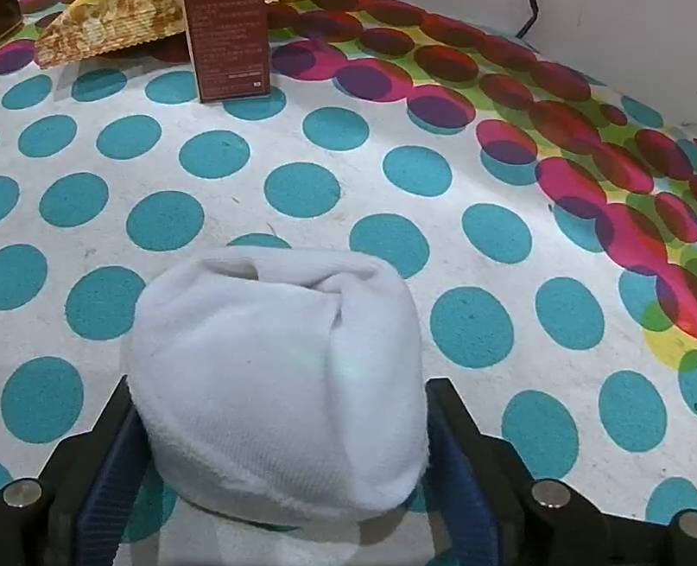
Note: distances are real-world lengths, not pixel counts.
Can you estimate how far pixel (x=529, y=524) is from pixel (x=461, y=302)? Approximately 8.3 cm
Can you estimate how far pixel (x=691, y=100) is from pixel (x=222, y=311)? Approximately 25.3 cm
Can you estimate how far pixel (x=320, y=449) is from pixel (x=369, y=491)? Approximately 1.1 cm
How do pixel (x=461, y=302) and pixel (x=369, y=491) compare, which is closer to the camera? Pixel (x=369, y=491)
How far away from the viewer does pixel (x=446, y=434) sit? Approximately 9.6 cm
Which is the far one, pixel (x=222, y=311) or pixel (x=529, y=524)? Pixel (x=222, y=311)
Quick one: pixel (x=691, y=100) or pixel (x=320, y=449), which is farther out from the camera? Pixel (x=691, y=100)
